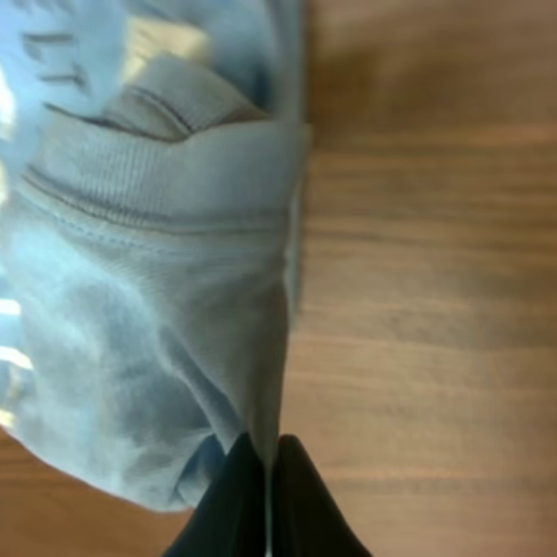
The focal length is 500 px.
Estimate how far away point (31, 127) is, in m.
0.170
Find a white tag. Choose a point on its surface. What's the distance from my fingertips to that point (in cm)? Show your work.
Where the fingertips would meet: at (265, 461), depth ≈ 9.5 cm
White tag: at (155, 37), depth ≈ 16.0 cm
Ahead = object depth - fingertip depth = 16.0 - 9.5 = 6.5 cm
Right of the fingertips ≈ -3.5 cm
Down from the fingertips ≈ -11.1 cm
Straight-line distance = √(ahead² + right² + down²) = √(6.5² + (-3.5)² + (-11.1)²) = 13.3 cm
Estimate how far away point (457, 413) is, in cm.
22.6
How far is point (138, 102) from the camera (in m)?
0.147
